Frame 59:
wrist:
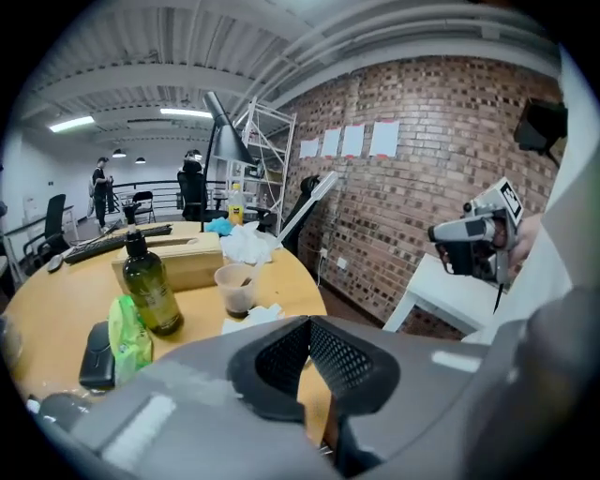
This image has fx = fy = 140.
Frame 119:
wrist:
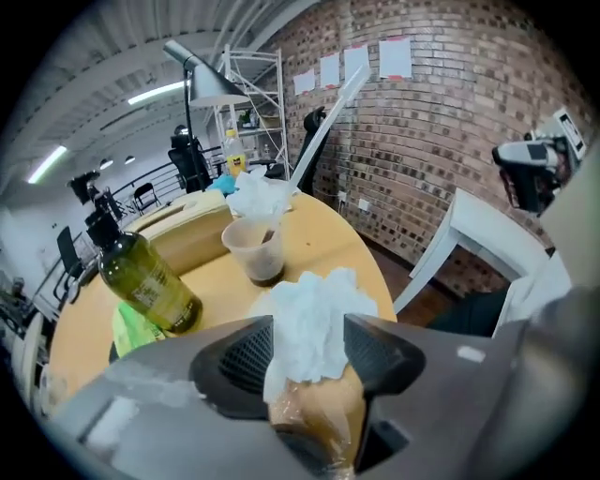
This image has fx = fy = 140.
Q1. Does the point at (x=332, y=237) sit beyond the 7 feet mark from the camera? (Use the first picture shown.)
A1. no

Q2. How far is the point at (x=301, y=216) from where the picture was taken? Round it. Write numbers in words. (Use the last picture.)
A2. one foot

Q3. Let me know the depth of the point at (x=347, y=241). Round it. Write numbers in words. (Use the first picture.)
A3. four feet

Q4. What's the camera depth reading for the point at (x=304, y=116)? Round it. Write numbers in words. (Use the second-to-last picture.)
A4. five feet

